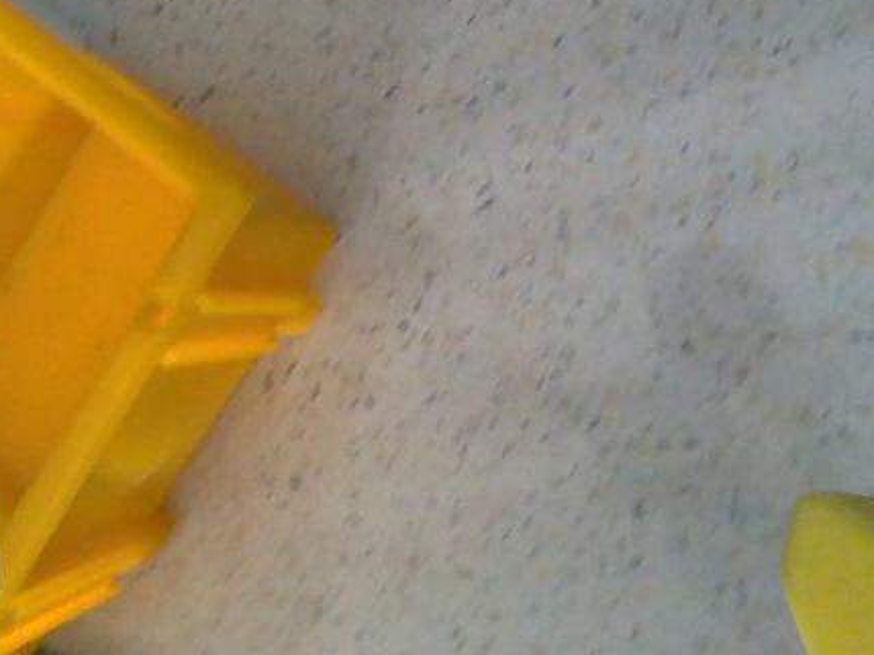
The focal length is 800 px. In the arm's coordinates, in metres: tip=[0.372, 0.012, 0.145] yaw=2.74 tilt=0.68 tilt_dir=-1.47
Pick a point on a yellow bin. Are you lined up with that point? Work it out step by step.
Yellow bin: pixel (25, 313)
Going straight down, the gripper lands at: (564, 421)
Error right in the picture: about -0.186 m
Error up in the picture: about 0.034 m
Picture right, in the arm's axes = (cos(yaw), sin(yaw)) = (cos(2.74), sin(2.74)) = (-0.920, 0.391)
Picture up, in the arm's axes = (-sin(yaw), cos(yaw)) = (-0.391, -0.920)
Move = error right * picture right + error up * picture up = -0.186 * (-0.920, 0.391) + 0.034 * (-0.391, -0.920) = (0.158, -0.104) m
New position = tip + move = (0.372, 0.012) + (0.158, -0.104) = (0.530, -0.092) m
Distance to move = sqrt(0.158^2 + (-0.104)^2) = 0.189 m
Lined up (within 0.02 m)? 0.189 >= 0.02, so no
